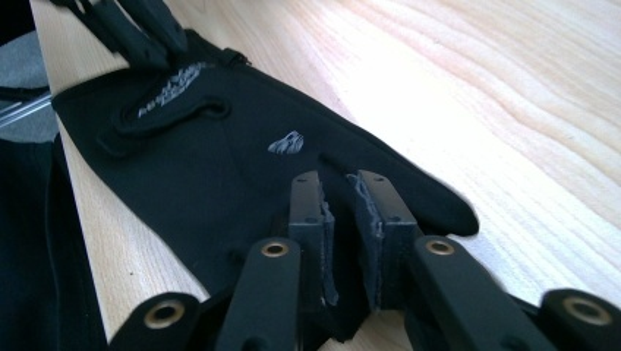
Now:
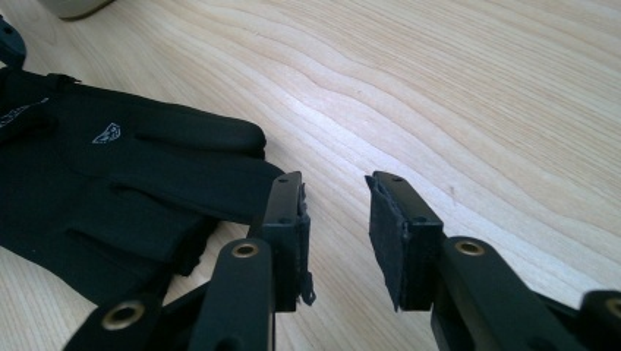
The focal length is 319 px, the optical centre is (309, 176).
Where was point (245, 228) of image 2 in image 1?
hidden
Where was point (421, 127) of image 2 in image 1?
out of view
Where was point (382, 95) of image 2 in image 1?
[603, 149]
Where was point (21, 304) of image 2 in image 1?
hidden
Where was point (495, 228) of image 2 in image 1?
out of view
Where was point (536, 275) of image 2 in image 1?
out of view
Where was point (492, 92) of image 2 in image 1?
out of view
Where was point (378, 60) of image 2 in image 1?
[595, 103]
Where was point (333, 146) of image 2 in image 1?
[538, 200]
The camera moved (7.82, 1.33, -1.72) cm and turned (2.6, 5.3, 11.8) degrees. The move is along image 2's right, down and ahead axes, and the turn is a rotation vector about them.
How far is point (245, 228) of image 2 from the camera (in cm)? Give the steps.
In image 1: hidden, so can't triangulate
Estimated depth ≈ 14.7 cm
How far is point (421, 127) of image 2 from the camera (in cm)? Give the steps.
In image 1: out of view, so can't triangulate
Estimated depth ≈ 16.7 cm
